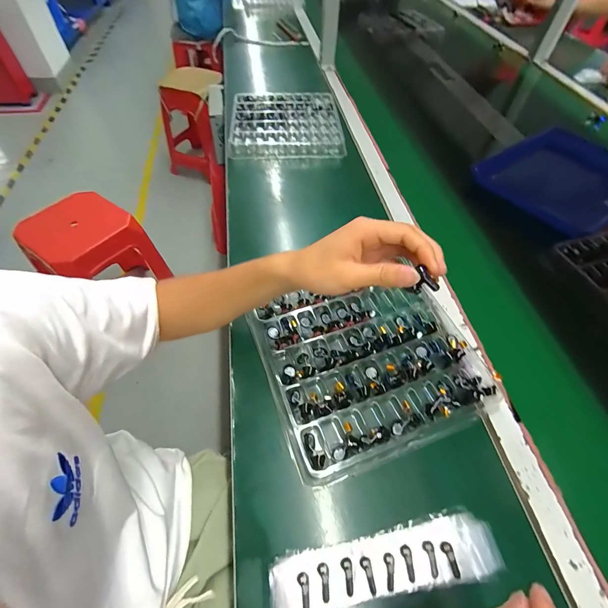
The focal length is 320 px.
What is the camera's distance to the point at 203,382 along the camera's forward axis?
64.4 cm

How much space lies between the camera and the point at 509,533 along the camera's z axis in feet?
1.162

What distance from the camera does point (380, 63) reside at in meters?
1.274

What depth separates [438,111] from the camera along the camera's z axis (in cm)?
123.7

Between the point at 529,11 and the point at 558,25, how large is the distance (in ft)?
1.669

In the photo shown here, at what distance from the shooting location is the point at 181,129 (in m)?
2.155

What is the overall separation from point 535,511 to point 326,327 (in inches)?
11.64

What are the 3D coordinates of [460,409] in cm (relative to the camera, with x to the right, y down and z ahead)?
(18.4, 12.4, 37.7)

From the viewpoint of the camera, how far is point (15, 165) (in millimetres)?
1883

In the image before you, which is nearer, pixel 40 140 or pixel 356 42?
pixel 356 42

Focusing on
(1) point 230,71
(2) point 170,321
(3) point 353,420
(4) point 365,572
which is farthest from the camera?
(1) point 230,71

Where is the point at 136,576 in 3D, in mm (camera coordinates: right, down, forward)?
(-183, 296, 350)

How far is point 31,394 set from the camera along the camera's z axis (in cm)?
24.1

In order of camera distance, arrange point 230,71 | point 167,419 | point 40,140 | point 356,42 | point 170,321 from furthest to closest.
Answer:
point 40,140, point 356,42, point 230,71, point 167,419, point 170,321

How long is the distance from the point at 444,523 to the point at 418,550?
0.122ft

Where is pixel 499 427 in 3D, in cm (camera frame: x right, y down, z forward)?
(23.2, 14.6, 38.1)

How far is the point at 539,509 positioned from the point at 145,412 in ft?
2.003

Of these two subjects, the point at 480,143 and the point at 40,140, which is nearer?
the point at 480,143

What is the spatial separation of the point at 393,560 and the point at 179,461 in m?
0.350

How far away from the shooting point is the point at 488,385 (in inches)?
15.06

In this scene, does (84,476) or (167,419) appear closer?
(84,476)

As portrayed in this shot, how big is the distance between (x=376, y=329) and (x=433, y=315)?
0.296 feet

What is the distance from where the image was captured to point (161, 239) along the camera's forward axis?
6.559 ft
